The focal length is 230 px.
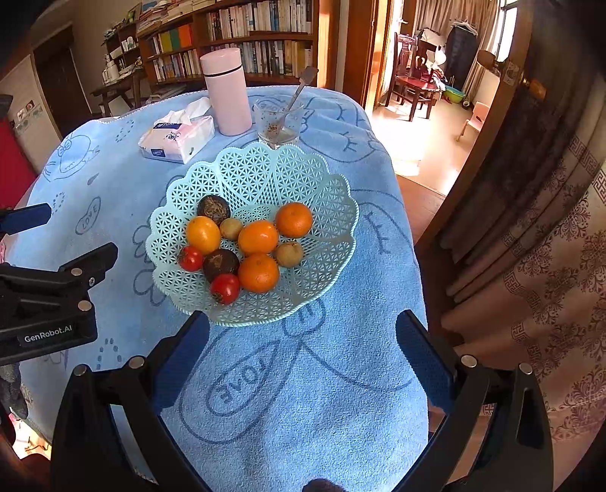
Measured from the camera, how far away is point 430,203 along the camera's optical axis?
51.64 inches

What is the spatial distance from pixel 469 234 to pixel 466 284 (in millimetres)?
236

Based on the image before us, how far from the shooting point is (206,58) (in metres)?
0.238

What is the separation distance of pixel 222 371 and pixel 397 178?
1561 millimetres

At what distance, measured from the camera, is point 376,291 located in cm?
20.2

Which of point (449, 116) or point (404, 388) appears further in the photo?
point (449, 116)

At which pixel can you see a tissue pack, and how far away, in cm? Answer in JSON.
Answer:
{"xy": [178, 134], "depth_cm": 30.4}

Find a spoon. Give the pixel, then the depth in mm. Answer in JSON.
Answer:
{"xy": [307, 77], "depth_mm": 288}

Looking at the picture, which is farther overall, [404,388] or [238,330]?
[238,330]

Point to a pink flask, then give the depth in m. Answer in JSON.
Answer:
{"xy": [226, 93], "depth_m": 0.300}

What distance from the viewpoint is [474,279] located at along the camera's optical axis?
73.4 cm

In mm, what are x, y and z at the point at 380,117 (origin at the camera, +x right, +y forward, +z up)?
(808, 1976, 1319)

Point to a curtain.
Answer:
(549, 246)

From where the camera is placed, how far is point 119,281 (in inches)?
9.17

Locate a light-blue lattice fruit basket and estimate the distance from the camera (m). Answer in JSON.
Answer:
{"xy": [265, 167], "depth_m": 0.278}

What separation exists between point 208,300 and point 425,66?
3.232 m

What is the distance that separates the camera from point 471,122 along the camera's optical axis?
169.7cm

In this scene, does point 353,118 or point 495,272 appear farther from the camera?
point 495,272

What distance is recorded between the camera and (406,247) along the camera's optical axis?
225 millimetres

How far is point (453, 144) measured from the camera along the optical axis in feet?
5.947

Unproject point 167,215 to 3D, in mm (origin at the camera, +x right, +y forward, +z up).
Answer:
(-151, 233, 38)

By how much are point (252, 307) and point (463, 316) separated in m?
0.845
